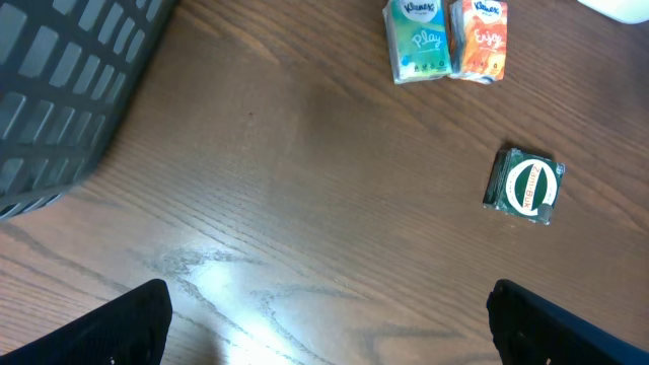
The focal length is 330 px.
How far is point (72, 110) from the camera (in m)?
0.209
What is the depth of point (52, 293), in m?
0.300
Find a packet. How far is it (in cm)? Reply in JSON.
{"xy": [416, 24], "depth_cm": 29.9}
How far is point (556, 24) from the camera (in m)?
0.349
